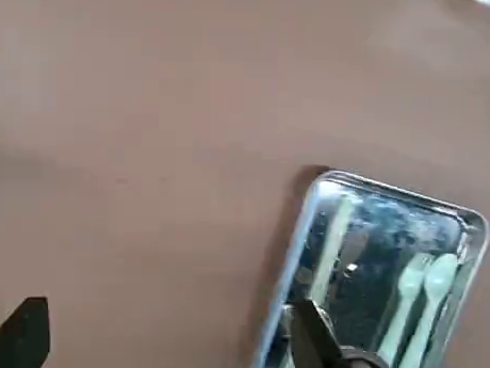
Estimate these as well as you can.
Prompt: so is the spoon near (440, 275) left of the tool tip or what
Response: no

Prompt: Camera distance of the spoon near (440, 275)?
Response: I'd say 451 millimeters.

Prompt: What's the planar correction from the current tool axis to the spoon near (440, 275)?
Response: The gripper should go 274 millimeters to the right and 102 millimeters down.

